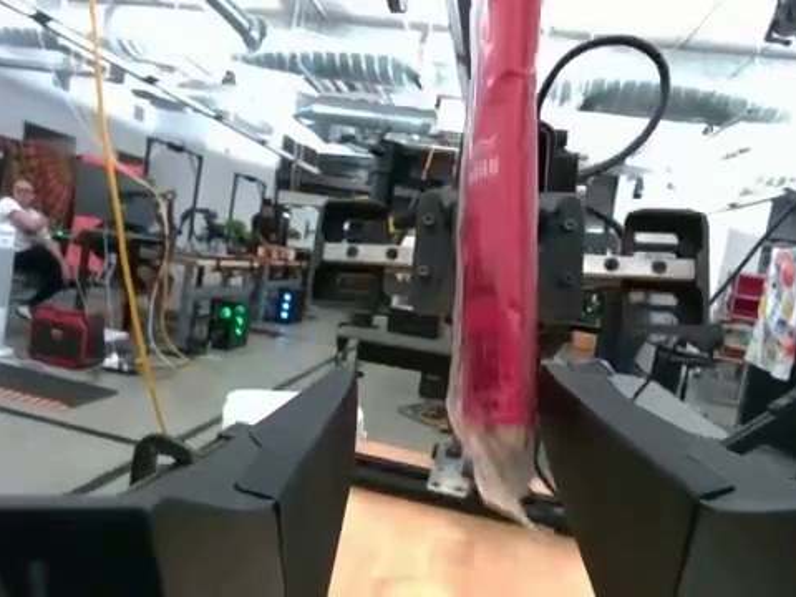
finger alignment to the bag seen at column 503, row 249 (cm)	0.9 right / 3.0 up
